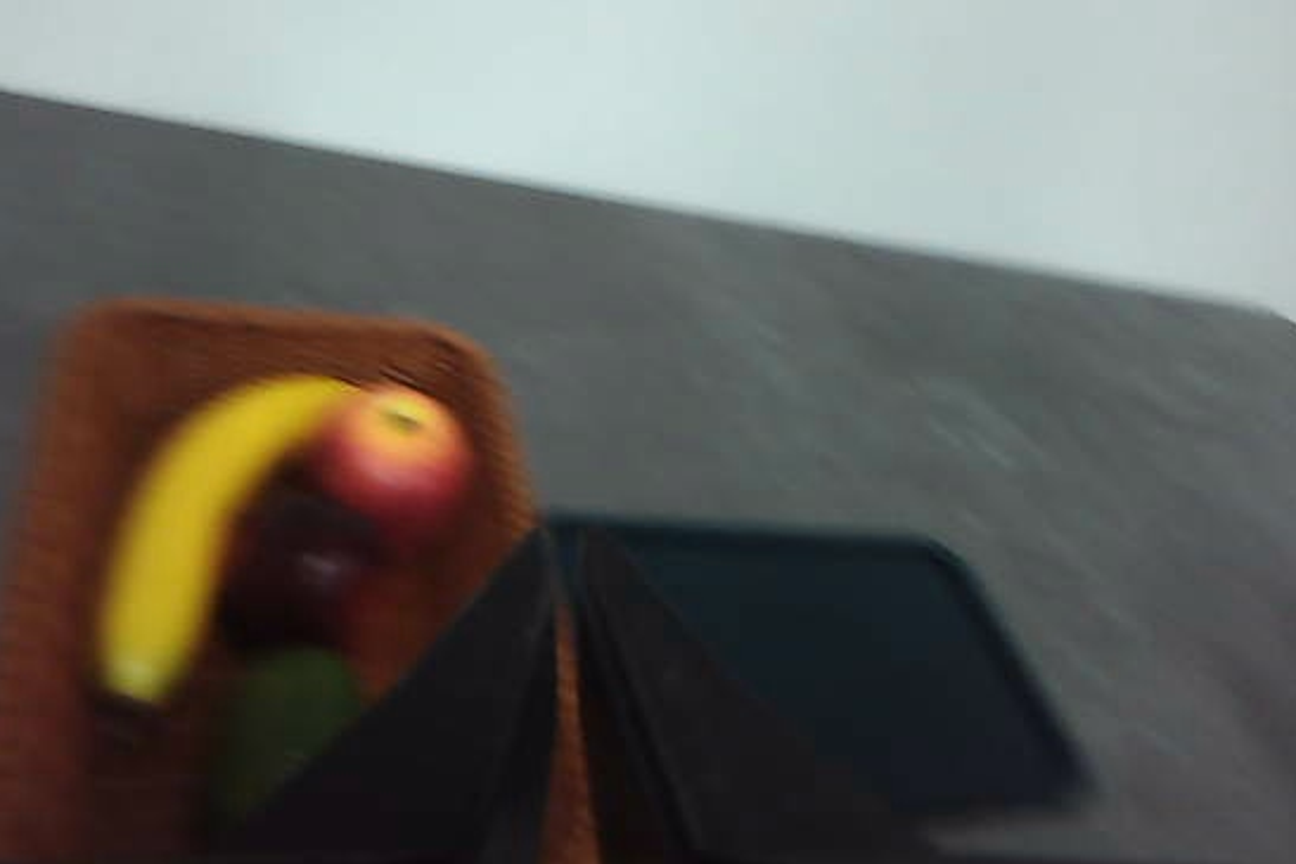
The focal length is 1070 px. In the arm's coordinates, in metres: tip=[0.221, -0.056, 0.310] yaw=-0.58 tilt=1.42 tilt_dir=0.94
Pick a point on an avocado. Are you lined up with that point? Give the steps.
Avocado: at (280, 727)
Going straight down, the gripper lands: below the image
Error right in the image ≈ -0.033 m
Error up in the image ≈ 0.142 m
Image right, in the arm's axes = (cos(yaw), sin(yaw)) = (cos(-0.58), sin(-0.58)) = (0.836, -0.548)
Image up, in the arm's axes = (-sin(yaw), cos(yaw)) = (0.548, 0.836)
Move = error right × image right + error up × image up = -0.033 × (0.836, -0.548) + 0.142 × (0.548, 0.836) = (0.050, 0.137) m
New position = tip + move = (0.221, -0.056) + (0.050, 0.137) = (0.271, 0.081) m
Distance to move = √(0.050² + 0.137²) = 0.146 m
Lined up (within 0.02 m)? 0.146 ≥ 0.02, so no
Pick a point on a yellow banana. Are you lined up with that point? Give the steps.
Yellow banana: at (195, 514)
Going straight down, the gripper lands: below the image
Error right in the image ≈ -0.086 m
Error up in the image ≈ 0.234 m
Image right, in the arm's axes = (cos(yaw), sin(yaw)) = (cos(-0.58), sin(-0.58)) = (0.836, -0.548)
Image up, in the arm's axes = (-sin(yaw), cos(yaw)) = (0.548, 0.836)
Move = error right × image right + error up × image up = -0.086 × (0.836, -0.548) + 0.234 × (0.548, 0.836) = (0.056, 0.243) m
New position = tip + move = (0.221, -0.056) + (0.056, 0.243) = (0.277, 0.187) m
Distance to move = √(0.056² + 0.243²) = 0.249 m
Lined up (within 0.02 m)? 0.249 ≥ 0.02, so no
